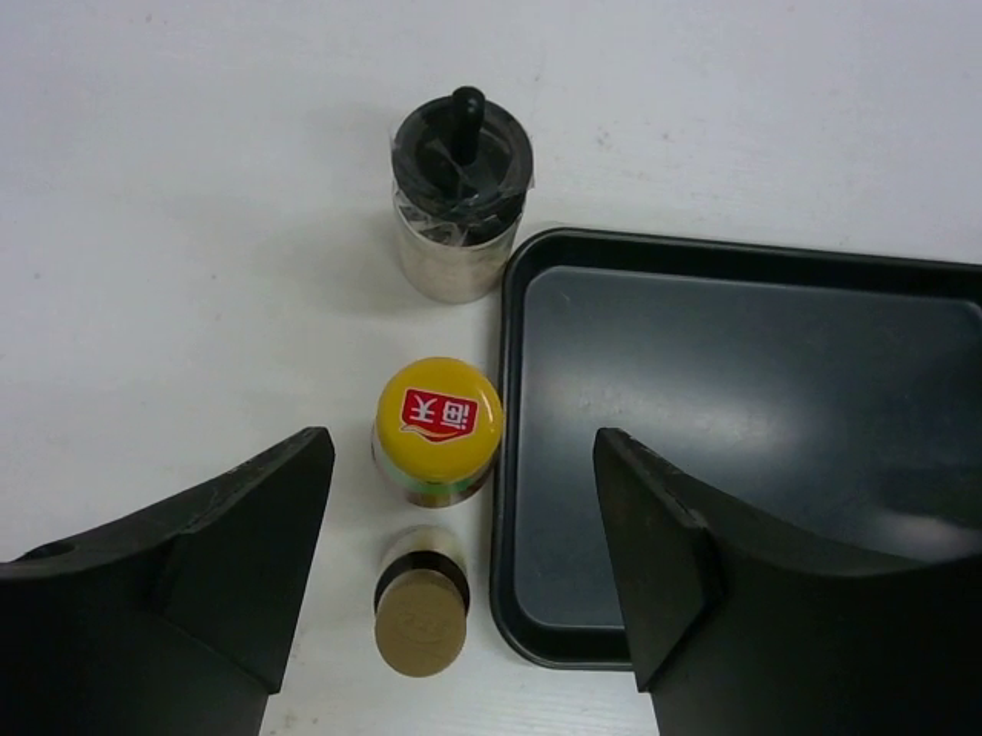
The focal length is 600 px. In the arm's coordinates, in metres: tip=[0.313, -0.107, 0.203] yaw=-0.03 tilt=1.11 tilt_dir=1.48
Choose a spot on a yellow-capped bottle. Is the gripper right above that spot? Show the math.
Yellow-capped bottle: pixel (441, 414)
Spot straight below the gripper: (459, 445)
Gap right in the picture ~ -0.005 m
Gap up in the picture ~ 0.008 m
Picture right, in the arm's axes = (cos(yaw), sin(yaw)) = (cos(-0.03), sin(-0.03)) = (1.000, -0.030)
Picture up, in the arm's axes = (-sin(yaw), cos(yaw)) = (0.030, 1.000)
Move = gap right * picture right + gap up * picture up = -0.005 * (1.000, -0.030) + 0.008 * (0.030, 1.000) = (-0.005, 0.008) m
Target = tip + move = (0.313, -0.107) + (-0.005, 0.008) = (0.308, -0.099) m
Length of the move = sqrt((-0.005)**2 + 0.008**2) = 0.009 m
Lined up (within 0.02 m)? 0.009 < 0.02, so yes
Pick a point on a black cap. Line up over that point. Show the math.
Black cap: pixel (462, 152)
Spot straight below the gripper: (459, 445)
Gap right in the picture ~ 0.006 m
Gap up in the picture ~ 0.125 m
Picture right, in the arm's axes = (cos(yaw), sin(yaw)) = (cos(-0.03), sin(-0.03)) = (1.000, -0.030)
Picture up, in the arm's axes = (-sin(yaw), cos(yaw)) = (0.030, 1.000)
Move = gap right * picture right + gap up * picture up = 0.006 * (1.000, -0.030) + 0.125 * (0.030, 1.000) = (0.010, 0.125) m
Target = tip + move = (0.313, -0.107) + (0.010, 0.125) = (0.323, 0.018) m
Length of the move = sqrt(0.010**2 + 0.125**2) = 0.125 m
Lined up before the move (within 0.02 m)? 0.125 >= 0.02, so no
